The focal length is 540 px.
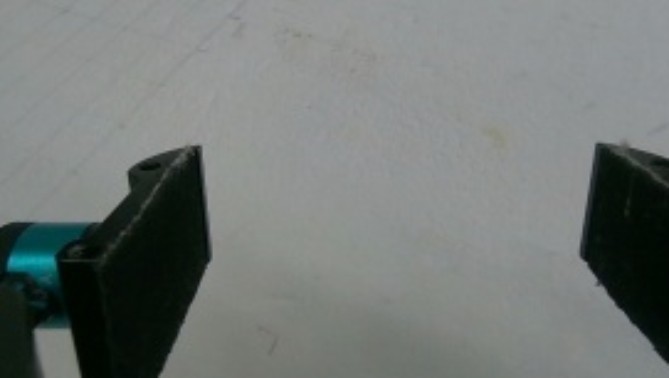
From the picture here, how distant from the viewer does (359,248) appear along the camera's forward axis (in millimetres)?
158

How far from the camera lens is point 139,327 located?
74 millimetres

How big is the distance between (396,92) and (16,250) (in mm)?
145

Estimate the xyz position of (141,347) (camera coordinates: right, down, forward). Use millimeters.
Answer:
(-26, 21, 74)

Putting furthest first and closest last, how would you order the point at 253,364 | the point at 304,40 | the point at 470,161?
the point at 304,40 → the point at 470,161 → the point at 253,364

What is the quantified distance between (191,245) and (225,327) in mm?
61

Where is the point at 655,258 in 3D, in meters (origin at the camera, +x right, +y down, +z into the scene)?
(0.049, 0.011, 0.082)

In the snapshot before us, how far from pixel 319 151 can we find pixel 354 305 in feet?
0.18

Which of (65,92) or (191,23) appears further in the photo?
(191,23)

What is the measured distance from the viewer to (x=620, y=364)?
133mm

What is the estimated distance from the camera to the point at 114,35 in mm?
231

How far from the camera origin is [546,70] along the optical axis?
0.645ft

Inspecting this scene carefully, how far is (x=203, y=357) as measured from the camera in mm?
143

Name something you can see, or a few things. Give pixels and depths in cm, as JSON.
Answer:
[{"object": "white gridded mat", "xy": [373, 48], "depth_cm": 21.2}]

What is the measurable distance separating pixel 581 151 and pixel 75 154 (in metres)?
0.17

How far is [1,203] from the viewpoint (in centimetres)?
17.9

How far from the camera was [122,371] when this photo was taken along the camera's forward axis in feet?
0.23

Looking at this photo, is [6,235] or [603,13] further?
[603,13]
